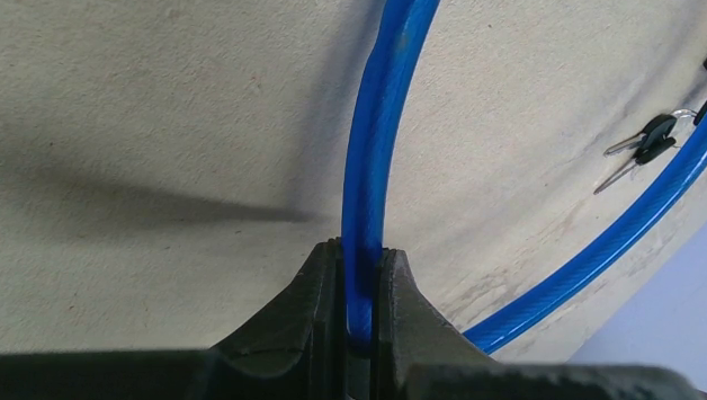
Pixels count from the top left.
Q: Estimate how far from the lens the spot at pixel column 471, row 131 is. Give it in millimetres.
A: 174
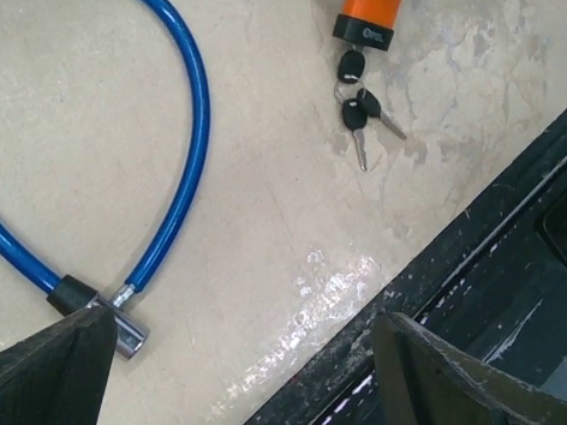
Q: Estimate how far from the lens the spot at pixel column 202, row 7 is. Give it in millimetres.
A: 367
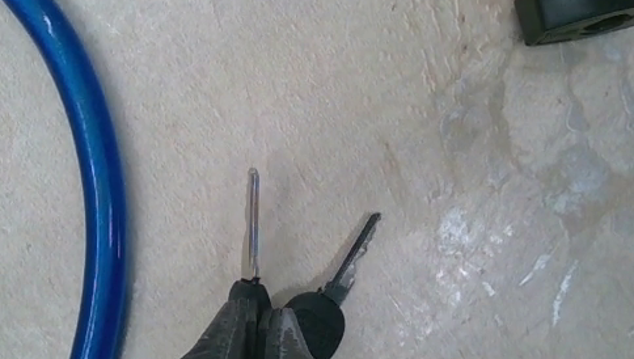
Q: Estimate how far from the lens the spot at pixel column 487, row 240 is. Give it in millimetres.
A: 183
